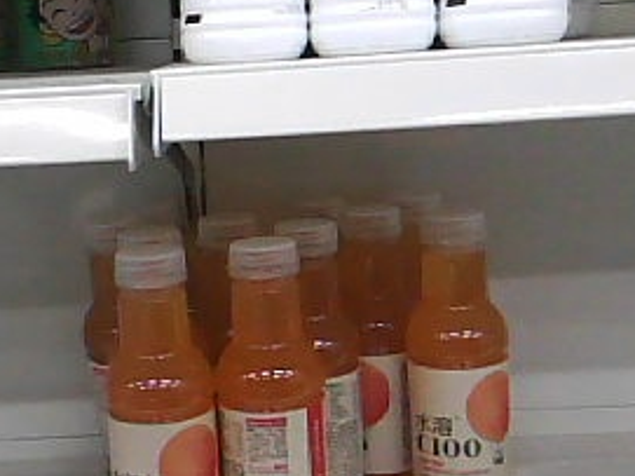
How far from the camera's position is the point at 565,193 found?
857mm

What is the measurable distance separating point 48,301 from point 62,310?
1.3 cm

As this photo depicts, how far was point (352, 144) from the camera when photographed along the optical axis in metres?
0.838

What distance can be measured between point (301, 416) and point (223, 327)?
73 millimetres

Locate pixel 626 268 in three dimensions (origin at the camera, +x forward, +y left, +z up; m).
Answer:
(0.868, -0.225, -0.023)

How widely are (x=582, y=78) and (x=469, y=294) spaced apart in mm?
248

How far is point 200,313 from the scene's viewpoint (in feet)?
2.229

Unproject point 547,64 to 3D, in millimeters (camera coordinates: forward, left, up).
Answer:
(486, -93, 70)

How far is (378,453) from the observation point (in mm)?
749

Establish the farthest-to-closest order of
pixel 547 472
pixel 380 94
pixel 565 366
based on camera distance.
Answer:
pixel 565 366 > pixel 547 472 > pixel 380 94

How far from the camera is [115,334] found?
0.651m

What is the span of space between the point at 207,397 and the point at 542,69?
269mm

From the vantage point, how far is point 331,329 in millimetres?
691

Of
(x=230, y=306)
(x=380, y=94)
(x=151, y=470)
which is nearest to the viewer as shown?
(x=380, y=94)

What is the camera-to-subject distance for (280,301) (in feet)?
2.107

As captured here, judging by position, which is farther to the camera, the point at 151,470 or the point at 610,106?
the point at 151,470

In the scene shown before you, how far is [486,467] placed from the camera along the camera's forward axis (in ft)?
2.358

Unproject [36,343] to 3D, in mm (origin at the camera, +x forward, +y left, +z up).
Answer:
(857, 212, -80)

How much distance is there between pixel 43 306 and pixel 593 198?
16.20 inches

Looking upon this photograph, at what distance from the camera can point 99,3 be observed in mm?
761

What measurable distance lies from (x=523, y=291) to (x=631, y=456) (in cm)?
13.9

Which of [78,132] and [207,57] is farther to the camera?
[207,57]
